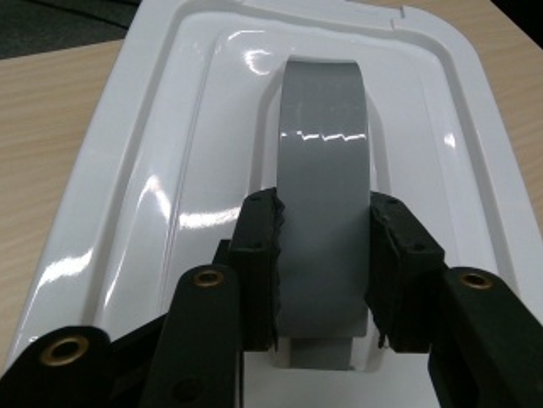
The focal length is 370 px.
**Question:** Estimate the distance from the camera to the spot at pixel <31, 211>.
Options: 25 cm | 50 cm
**Answer:** 25 cm

**Question:** Distance of the spot at pixel <34, 356> from the lens?
Options: 6 cm | 11 cm
**Answer:** 6 cm

**Question:** what is the distance from camera to the spot at pixel <55, 39> minus the distance to the spot at pixel <330, 218>
Options: 403 cm | 258 cm | 106 cm | 166 cm
**Answer:** 106 cm

**Question:** Say which is nearer to the lens: the spot at pixel <94, 28> or the spot at pixel <328, 286>.
Options: the spot at pixel <328, 286> | the spot at pixel <94, 28>
**Answer:** the spot at pixel <328, 286>

**Question:** Depth reading at the spot at pixel <36, 94>?
Options: 15 cm | 30 cm
**Answer:** 30 cm

**Question:** Not the pixel distance, the real one: how far is the spot at pixel <328, 286> from the spot at pixel <31, 211>?
Options: 23 cm | 11 cm
**Answer:** 23 cm

